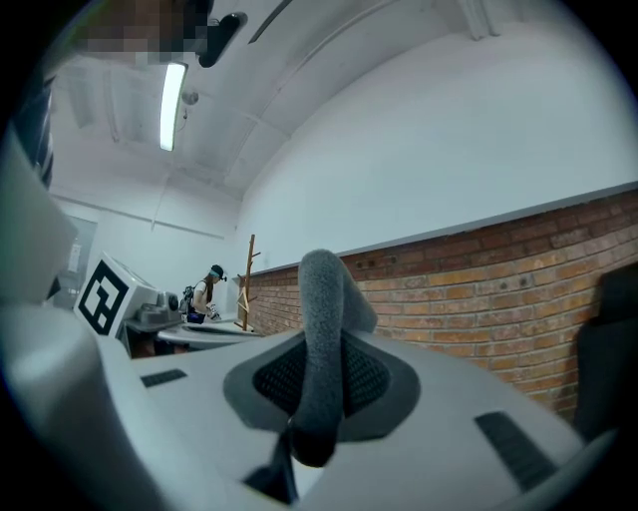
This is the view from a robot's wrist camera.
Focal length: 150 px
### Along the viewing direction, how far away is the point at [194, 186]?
214.8cm

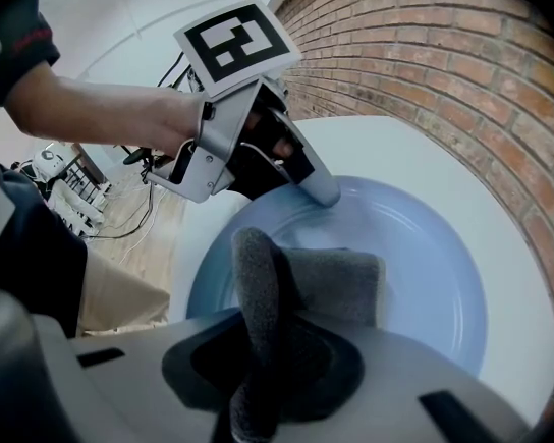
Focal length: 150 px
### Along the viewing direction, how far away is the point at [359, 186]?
15.7cm

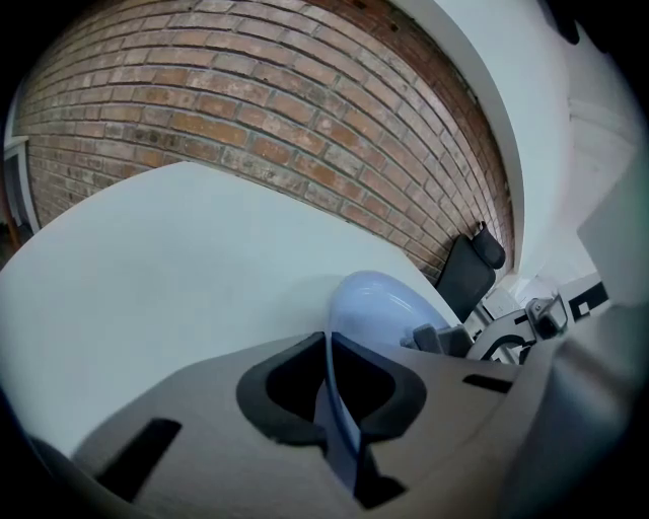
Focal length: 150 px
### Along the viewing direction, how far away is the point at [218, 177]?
29.7cm

